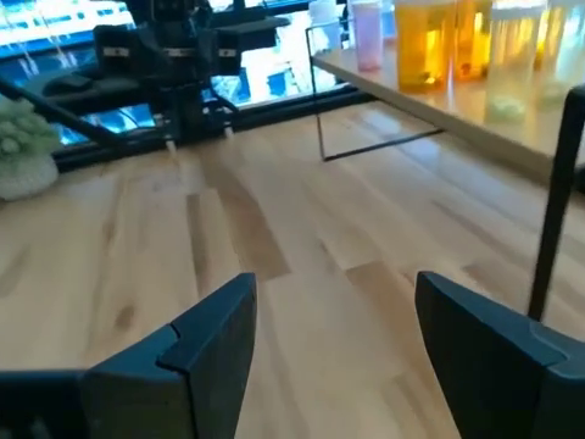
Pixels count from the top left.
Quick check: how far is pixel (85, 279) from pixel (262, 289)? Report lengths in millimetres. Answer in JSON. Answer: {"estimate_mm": 194}
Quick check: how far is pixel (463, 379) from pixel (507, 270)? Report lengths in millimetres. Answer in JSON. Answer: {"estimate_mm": 290}
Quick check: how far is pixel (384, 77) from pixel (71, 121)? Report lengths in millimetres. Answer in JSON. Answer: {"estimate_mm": 560}
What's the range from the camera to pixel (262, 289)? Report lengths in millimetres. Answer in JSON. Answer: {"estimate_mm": 355}
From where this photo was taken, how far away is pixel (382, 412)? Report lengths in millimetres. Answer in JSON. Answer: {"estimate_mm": 238}
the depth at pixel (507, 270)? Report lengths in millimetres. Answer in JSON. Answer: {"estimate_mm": 328}
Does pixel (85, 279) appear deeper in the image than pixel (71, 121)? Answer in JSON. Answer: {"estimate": false}
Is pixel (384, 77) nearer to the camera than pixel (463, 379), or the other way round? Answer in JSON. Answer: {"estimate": "pixel (463, 379)"}
